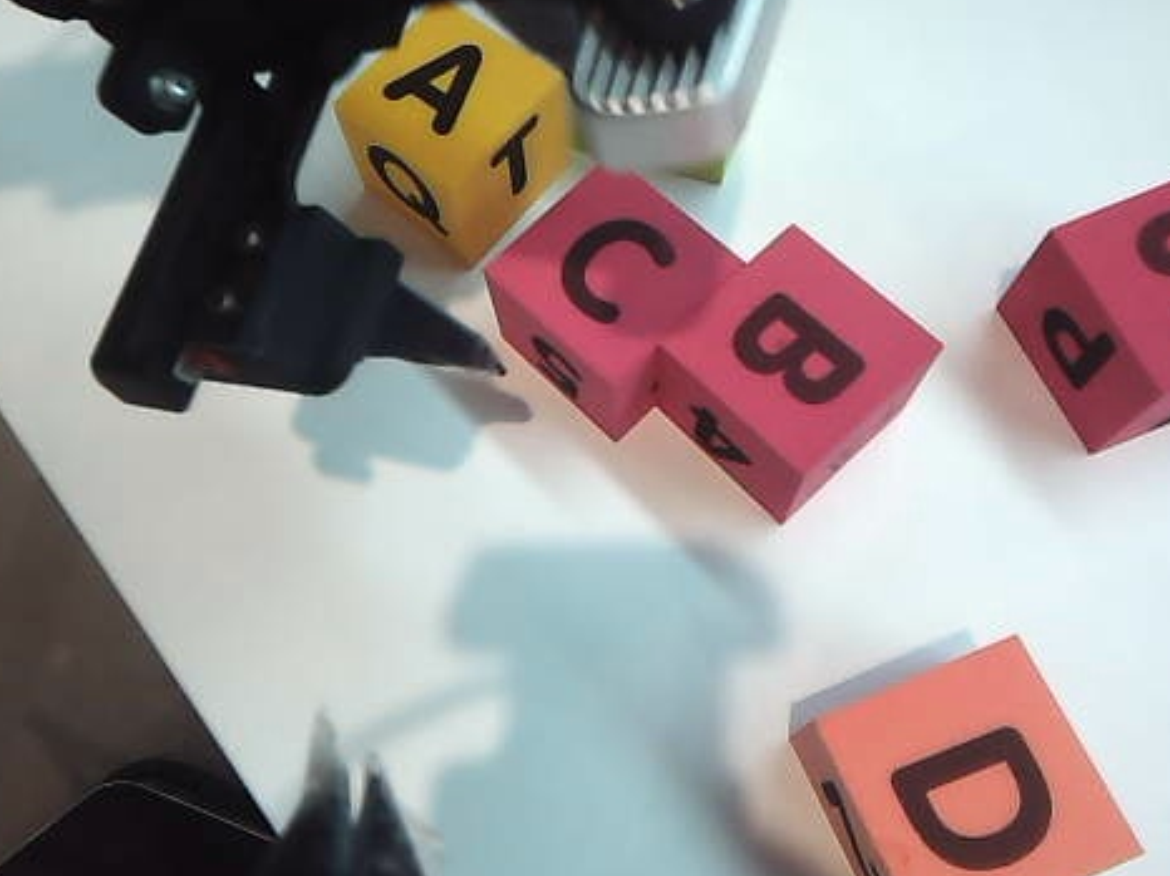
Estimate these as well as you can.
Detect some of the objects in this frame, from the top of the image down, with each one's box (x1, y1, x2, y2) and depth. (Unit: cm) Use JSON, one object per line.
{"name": "yellow letter block", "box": [334, 5, 570, 266], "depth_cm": 33.5}
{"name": "red letter block", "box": [487, 168, 741, 439], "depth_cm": 31.0}
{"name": "red letter block", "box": [658, 226, 942, 522], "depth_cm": 29.5}

